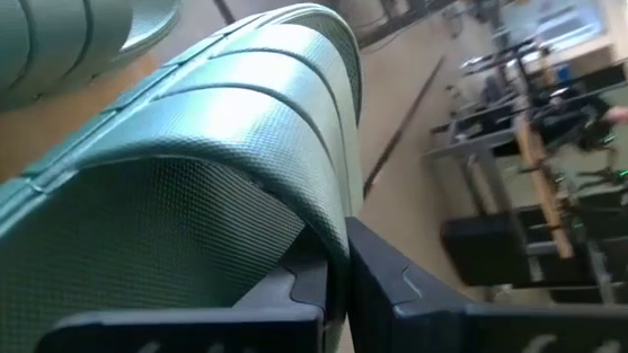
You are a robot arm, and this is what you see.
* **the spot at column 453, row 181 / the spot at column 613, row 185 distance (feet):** 3.9
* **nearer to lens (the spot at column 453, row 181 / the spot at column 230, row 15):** spot at column 230, row 15
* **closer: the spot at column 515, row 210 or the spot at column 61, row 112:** spot at column 61, row 112
